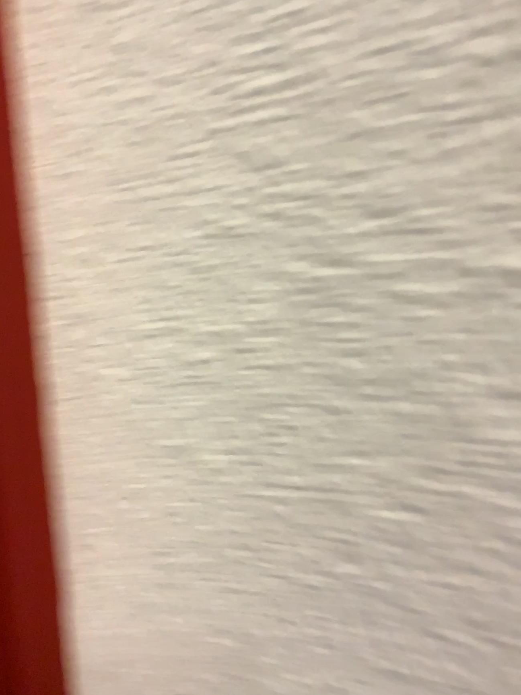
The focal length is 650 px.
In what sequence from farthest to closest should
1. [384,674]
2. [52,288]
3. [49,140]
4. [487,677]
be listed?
[52,288]
[49,140]
[384,674]
[487,677]

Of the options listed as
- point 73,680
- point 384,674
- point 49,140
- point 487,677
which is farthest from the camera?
point 73,680

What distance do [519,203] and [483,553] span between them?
0.09 meters

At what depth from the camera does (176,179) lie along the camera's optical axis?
226 millimetres

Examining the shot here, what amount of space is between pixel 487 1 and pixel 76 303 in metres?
0.20

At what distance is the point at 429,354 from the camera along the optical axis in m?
0.18

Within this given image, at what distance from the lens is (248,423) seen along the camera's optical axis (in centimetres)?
22

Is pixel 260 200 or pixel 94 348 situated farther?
pixel 94 348

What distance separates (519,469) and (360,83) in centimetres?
12

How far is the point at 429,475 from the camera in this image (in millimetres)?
178

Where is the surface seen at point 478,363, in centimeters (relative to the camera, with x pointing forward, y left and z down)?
(18, -6, 0)

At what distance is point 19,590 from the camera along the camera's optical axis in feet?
1.19

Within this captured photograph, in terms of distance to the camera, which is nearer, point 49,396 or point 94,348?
point 94,348

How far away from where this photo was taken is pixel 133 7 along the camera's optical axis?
0.79 feet

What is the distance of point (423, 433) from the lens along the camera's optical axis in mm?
180

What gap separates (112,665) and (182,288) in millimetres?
181

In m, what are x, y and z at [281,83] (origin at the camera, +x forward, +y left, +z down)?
(0.20, -0.01, -0.08)

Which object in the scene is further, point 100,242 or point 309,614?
point 100,242

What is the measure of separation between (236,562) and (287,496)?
0.05m

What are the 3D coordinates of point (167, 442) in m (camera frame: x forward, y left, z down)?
(0.26, 0.04, 0.04)

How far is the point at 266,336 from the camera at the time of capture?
0.22 meters

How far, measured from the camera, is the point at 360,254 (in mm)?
196

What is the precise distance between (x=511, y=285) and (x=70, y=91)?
0.63 feet
